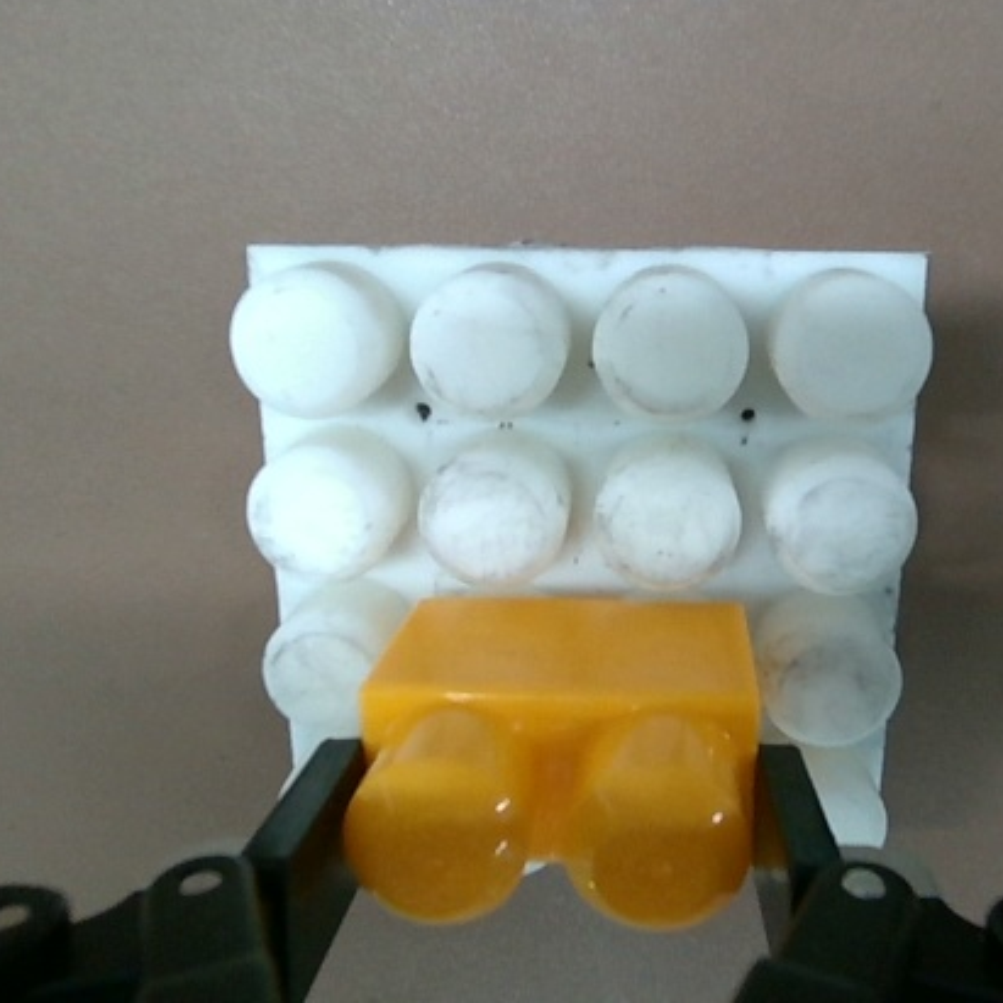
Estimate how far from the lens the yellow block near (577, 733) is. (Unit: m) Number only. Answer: 0.147
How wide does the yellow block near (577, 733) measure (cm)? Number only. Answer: 5.8
